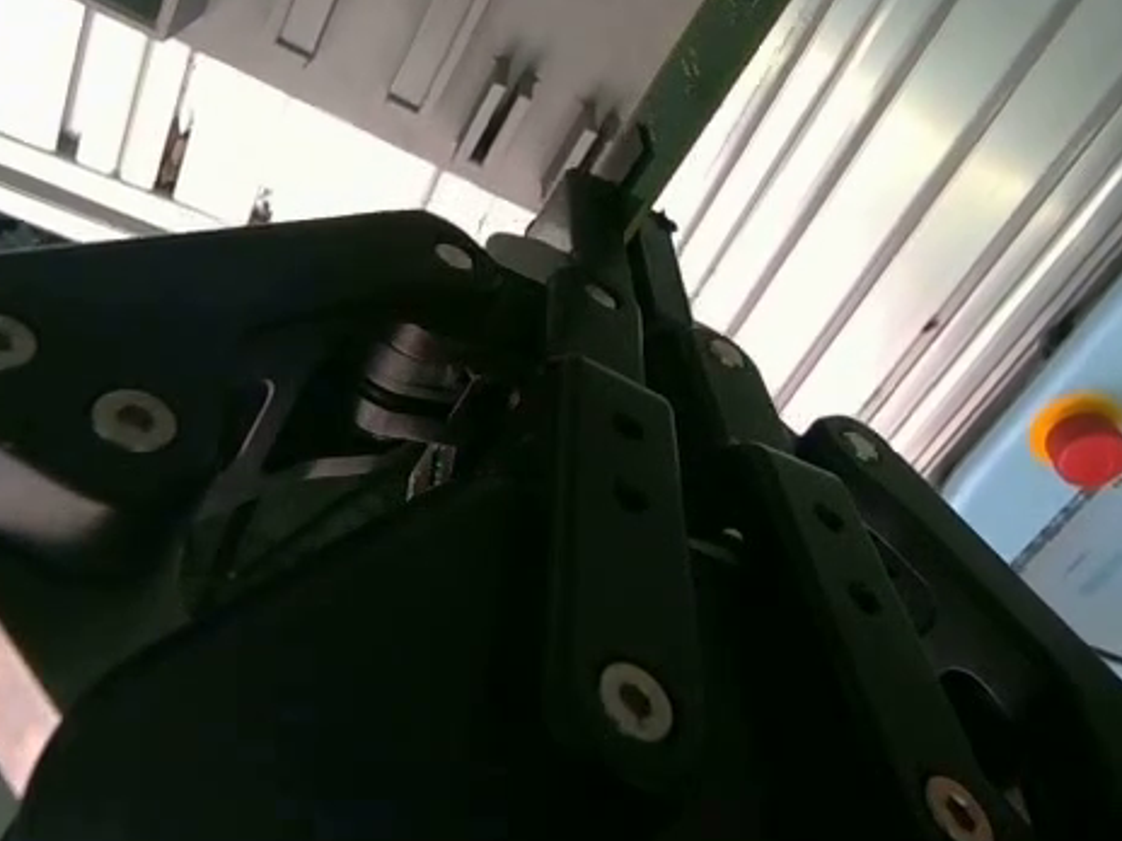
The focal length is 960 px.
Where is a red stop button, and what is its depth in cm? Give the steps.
Pixel: (1086, 443)
Edges: (1066, 416), (1110, 482)
Size in the image = √((1110 − 1066)² + (482 − 416)²) = 79 px
Real size ≈ 3.1 cm
Depth = focal length × real size / size in the image = 960 × 3.1 / 79 = 37.7 cm
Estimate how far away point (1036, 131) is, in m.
0.364
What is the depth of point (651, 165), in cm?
16.0
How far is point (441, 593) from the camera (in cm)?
7.5
